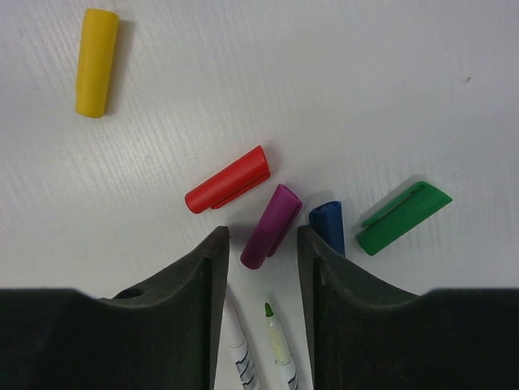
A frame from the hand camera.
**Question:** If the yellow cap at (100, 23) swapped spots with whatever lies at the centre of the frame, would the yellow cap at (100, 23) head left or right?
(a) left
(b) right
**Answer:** (b) right

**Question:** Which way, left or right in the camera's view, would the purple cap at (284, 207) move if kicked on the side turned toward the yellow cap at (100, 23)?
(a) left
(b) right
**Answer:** (b) right

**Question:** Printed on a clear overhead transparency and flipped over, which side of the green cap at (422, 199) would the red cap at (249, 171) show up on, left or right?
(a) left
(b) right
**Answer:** (b) right

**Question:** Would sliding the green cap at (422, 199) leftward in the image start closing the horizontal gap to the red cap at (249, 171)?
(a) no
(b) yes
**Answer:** (b) yes

